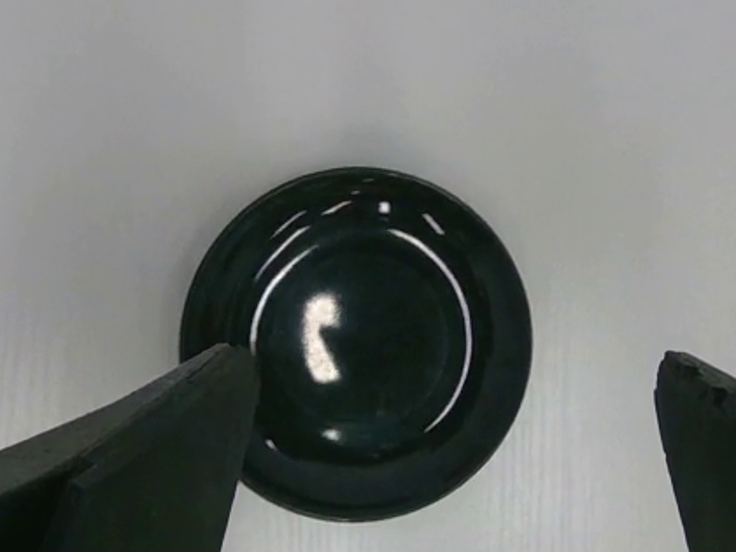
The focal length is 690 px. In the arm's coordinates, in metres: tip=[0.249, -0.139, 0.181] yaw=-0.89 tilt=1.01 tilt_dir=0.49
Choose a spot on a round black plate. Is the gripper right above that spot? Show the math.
Round black plate: pixel (372, 295)
Where the gripper would land: (351, 358)
Gap right in the picture ≈ 0.008 m
Gap up in the picture ≈ 0.028 m
Picture right, in the arm's axes = (cos(yaw), sin(yaw)) = (cos(-0.89), sin(-0.89)) = (0.629, -0.777)
Picture up, in the arm's axes = (-sin(yaw), cos(yaw)) = (0.777, 0.629)
Move = gap right · picture right + gap up · picture up = 0.008 · (0.629, -0.777) + 0.028 · (0.777, 0.629) = (0.027, 0.011) m
New position = tip + move = (0.249, -0.139) + (0.027, 0.011) = (0.276, -0.128) m
Length of the move = √(0.027² + 0.011²) = 0.029 m
Lined up (within 0.02 m)? 0.029 ≥ 0.02, so no
